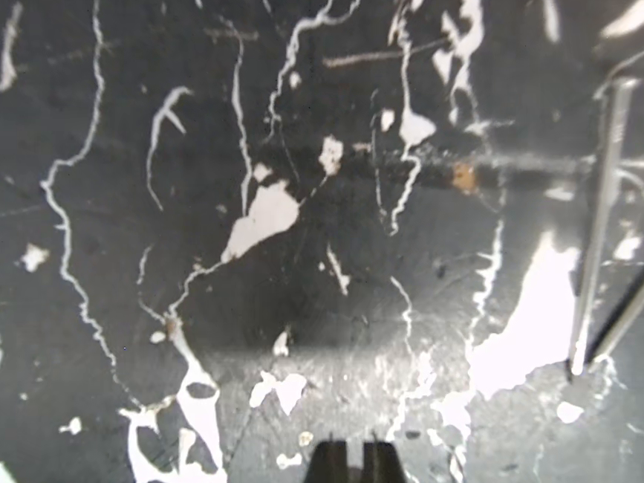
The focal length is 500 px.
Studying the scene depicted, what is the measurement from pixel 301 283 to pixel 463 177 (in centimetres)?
4.6

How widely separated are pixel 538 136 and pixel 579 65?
18mm

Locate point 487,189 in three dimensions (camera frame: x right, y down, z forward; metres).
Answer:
(0.040, -0.012, 0.118)

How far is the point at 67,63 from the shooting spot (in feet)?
0.370

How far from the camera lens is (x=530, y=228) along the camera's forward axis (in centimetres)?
12.0

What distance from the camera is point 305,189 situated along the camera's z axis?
0.391 feet

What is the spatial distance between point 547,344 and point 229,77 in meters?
0.101

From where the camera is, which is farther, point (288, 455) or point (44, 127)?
point (288, 455)

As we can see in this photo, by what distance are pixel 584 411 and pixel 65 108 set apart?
0.483 feet

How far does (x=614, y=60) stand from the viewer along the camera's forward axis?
10.9 centimetres

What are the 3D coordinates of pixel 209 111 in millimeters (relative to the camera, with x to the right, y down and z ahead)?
(-26, -29, 115)

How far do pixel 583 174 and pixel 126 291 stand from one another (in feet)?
0.375

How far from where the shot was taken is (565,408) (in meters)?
0.133

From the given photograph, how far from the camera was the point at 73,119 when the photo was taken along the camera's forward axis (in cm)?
11.6

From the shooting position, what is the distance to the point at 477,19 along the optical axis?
0.108 m

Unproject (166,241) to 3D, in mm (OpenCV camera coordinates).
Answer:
(-37, -1, 123)

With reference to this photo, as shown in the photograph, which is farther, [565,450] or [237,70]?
[565,450]

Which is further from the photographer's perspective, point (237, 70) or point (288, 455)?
point (288, 455)

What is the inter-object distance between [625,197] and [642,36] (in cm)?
3.6

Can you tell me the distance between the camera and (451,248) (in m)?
0.122

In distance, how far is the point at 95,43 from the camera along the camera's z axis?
11.1cm
